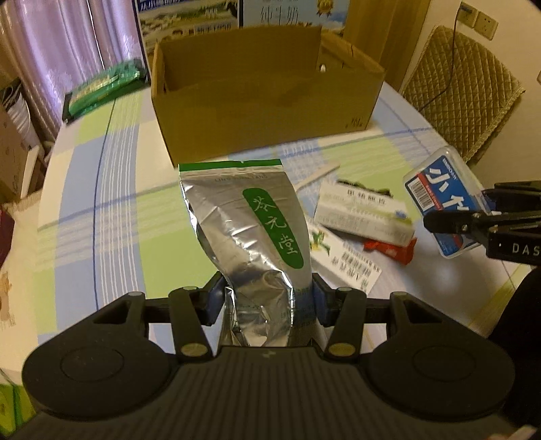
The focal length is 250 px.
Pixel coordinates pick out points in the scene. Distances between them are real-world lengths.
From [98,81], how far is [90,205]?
1.055ft

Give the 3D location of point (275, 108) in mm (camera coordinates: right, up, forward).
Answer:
(9, 144, 314)

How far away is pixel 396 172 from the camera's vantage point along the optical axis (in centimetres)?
36.8

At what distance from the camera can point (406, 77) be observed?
87.0cm

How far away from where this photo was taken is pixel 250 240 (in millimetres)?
129

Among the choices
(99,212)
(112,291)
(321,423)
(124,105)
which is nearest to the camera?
(321,423)

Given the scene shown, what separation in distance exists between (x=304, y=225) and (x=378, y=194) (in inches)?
8.06

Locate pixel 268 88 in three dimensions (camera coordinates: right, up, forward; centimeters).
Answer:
(0.0, 15.7, 28.3)

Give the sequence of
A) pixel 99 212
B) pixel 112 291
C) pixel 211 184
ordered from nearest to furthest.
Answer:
pixel 211 184
pixel 112 291
pixel 99 212

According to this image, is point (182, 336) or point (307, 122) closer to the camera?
point (182, 336)

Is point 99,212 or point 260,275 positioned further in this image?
point 99,212

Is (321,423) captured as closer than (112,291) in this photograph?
Yes

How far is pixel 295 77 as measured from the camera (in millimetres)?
279

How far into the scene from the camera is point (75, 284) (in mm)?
246

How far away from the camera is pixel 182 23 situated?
37.9 centimetres

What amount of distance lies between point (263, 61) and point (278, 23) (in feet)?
0.41

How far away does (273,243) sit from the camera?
0.13 metres

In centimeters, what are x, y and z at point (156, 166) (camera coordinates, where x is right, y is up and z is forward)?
(-17.0, 7.6, 35.0)

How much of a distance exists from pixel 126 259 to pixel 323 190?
0.835 feet

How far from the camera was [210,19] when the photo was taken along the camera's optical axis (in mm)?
396

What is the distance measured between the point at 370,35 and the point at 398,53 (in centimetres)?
20.0

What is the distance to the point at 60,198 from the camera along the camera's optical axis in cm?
31.0

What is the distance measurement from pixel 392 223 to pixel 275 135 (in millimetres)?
208
